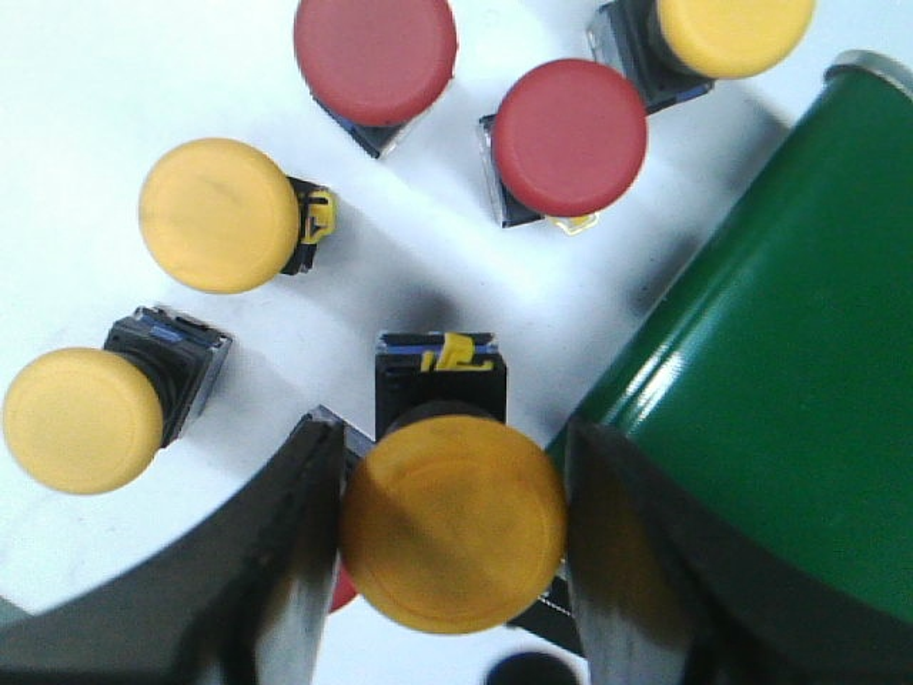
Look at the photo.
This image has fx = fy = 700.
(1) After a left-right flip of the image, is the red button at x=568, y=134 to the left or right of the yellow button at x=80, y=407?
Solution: left
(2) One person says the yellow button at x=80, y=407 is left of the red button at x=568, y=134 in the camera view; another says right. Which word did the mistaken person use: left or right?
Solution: right
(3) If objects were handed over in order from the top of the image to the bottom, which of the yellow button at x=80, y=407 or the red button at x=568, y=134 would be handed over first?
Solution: the red button
